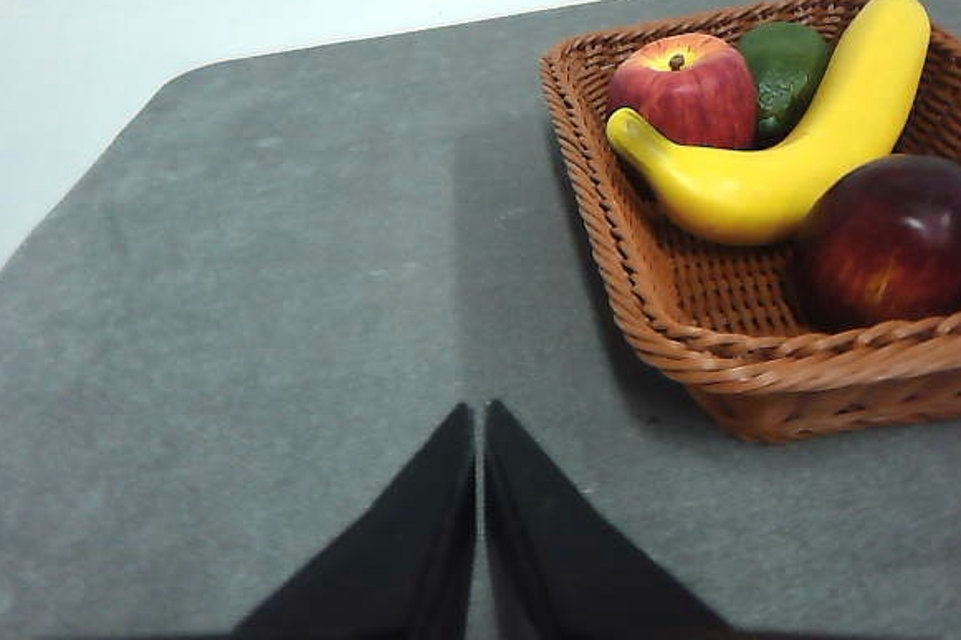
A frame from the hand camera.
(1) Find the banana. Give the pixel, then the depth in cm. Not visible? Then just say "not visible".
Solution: (798, 144), 31.5 cm
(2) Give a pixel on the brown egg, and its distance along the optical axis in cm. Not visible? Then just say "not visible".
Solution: not visible
